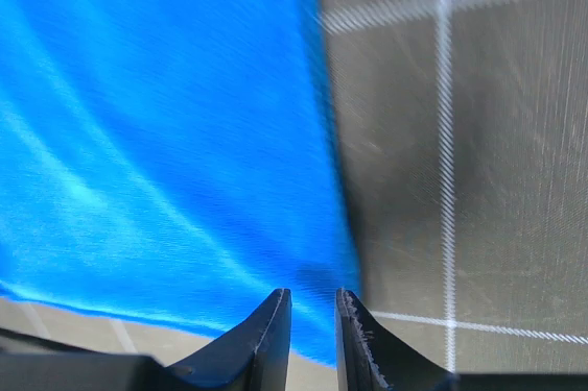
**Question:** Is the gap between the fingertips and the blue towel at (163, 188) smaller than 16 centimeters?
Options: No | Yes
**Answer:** Yes

